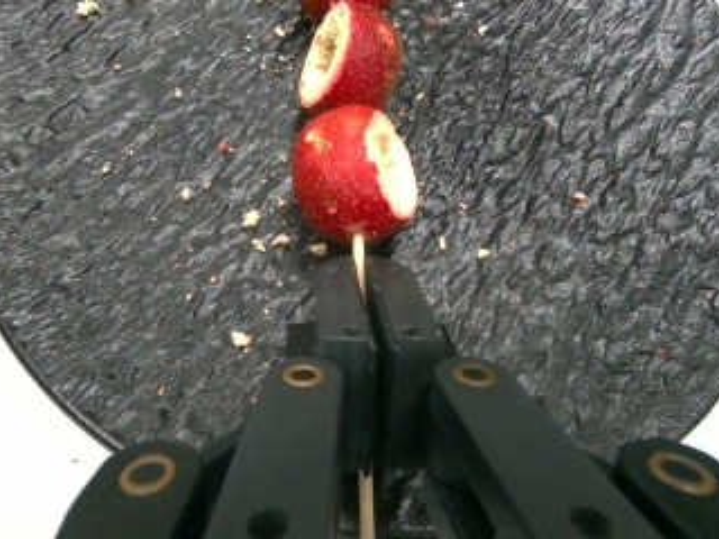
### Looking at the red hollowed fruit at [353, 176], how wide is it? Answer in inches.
Roughly 0.9 inches

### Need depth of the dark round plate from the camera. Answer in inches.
Roughly 5.5 inches

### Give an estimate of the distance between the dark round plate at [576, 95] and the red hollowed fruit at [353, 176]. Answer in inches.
Roughly 3.6 inches

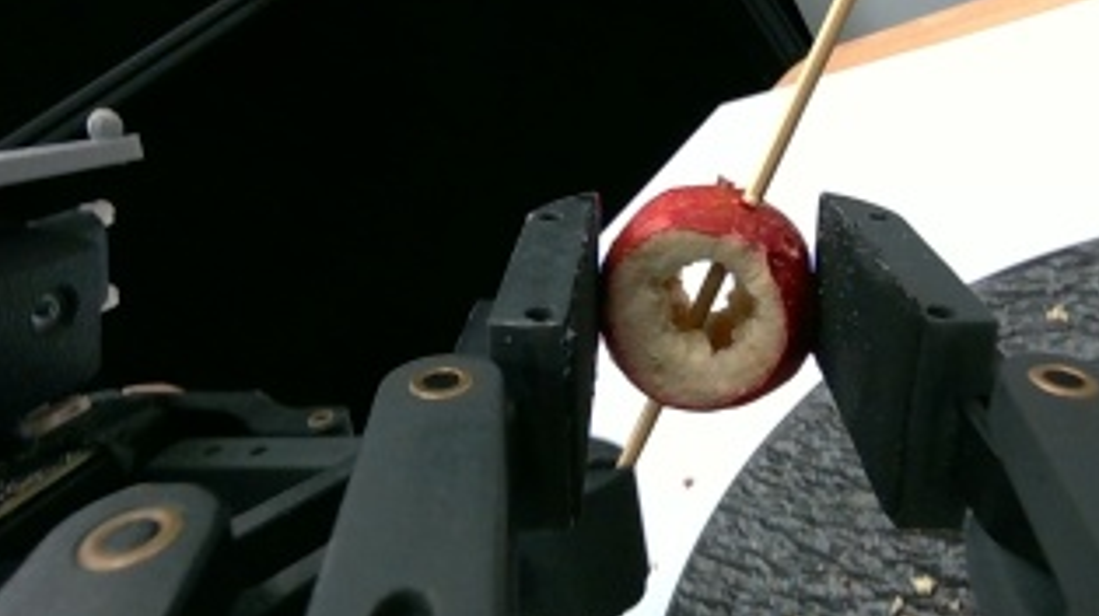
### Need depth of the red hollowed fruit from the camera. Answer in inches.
Roughly 3.8 inches

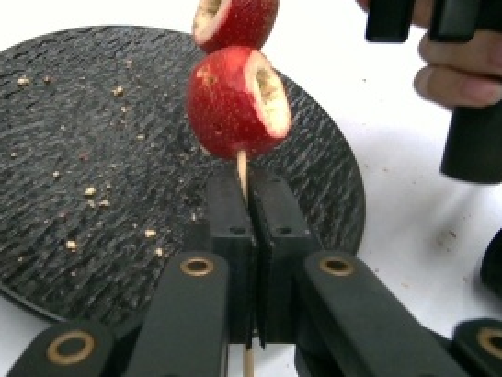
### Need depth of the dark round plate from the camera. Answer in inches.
Roughly 7.8 inches

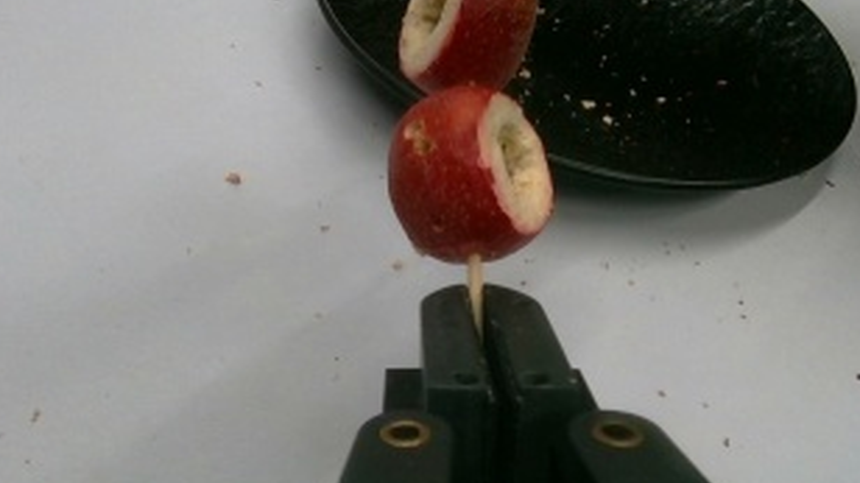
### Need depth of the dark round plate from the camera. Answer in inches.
Roughly 9.0 inches

